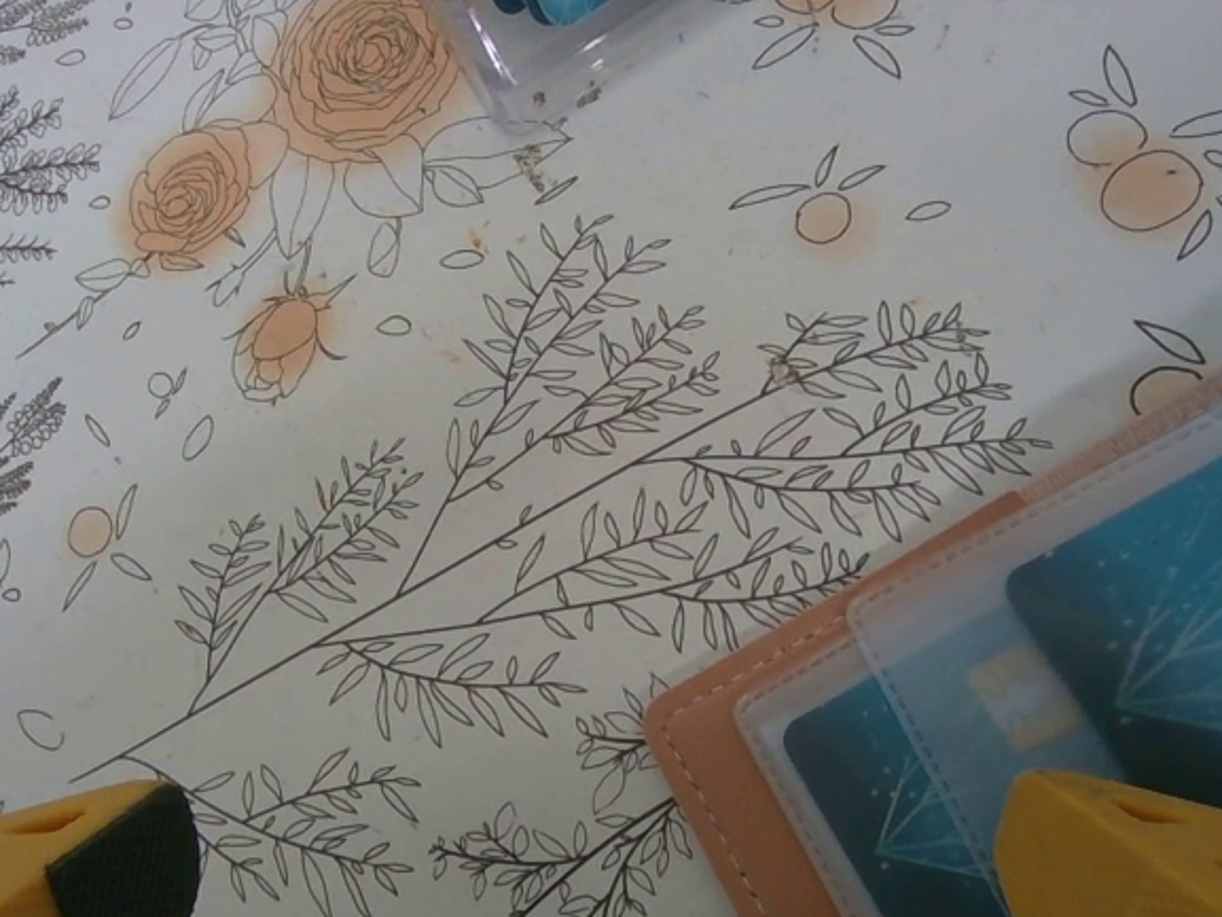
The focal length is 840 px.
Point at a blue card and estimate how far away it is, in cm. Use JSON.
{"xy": [854, 761], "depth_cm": 10.5}
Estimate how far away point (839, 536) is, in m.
0.114
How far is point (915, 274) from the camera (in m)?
0.119
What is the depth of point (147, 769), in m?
0.133
